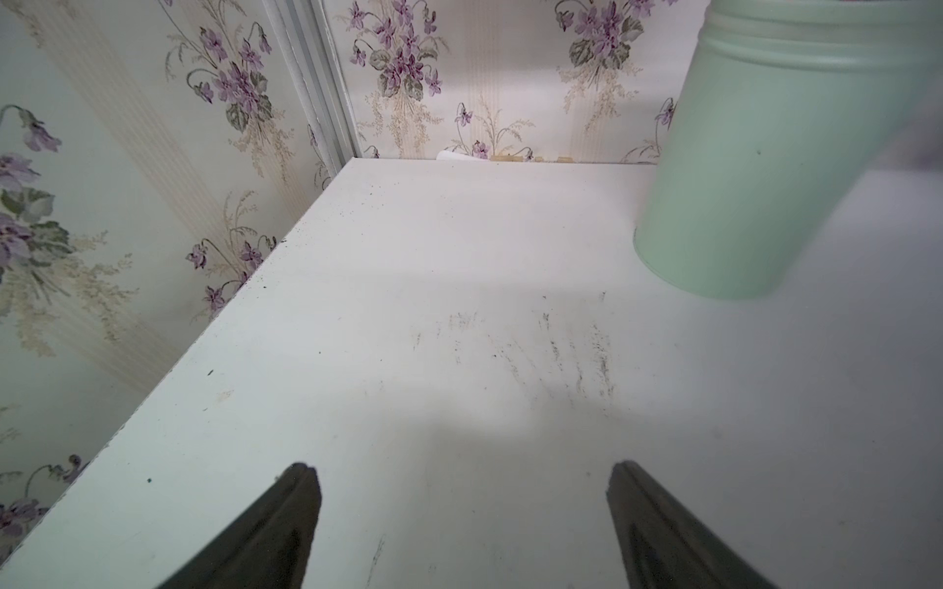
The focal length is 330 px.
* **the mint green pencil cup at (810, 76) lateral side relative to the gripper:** Right.
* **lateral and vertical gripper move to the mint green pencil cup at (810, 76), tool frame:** Right by 15.1 cm; up by 10.1 cm.
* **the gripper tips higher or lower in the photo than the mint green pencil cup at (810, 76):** Lower.
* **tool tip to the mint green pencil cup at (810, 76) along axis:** 10.6 cm.
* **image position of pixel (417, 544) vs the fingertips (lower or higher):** Lower.
